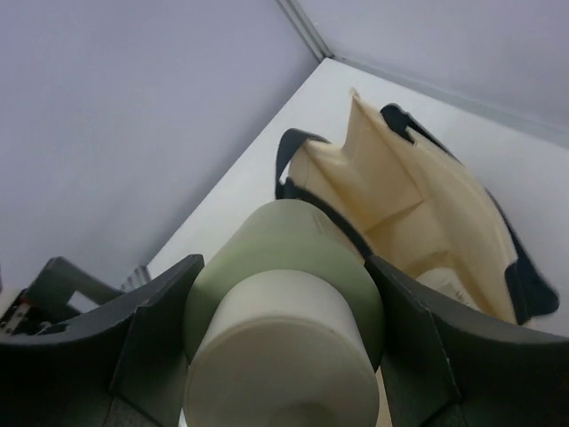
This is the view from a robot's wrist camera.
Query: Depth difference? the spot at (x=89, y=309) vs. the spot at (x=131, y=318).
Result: 14.5 in
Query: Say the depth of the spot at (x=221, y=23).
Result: 28.3 in
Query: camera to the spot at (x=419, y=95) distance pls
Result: 25.6 in
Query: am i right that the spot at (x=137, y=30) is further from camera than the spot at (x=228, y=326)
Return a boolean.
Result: true
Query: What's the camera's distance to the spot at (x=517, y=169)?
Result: 19.4 in
